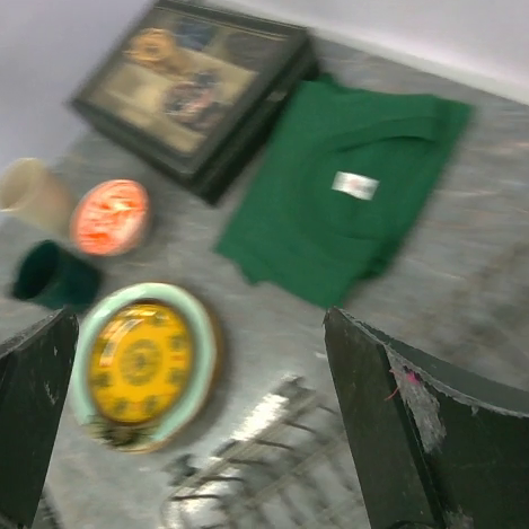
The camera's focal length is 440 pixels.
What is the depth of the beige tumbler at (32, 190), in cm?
62.1
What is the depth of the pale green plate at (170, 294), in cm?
49.6
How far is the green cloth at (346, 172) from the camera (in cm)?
53.2
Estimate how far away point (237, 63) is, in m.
0.601
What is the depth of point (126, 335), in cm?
54.5
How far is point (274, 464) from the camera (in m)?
0.433
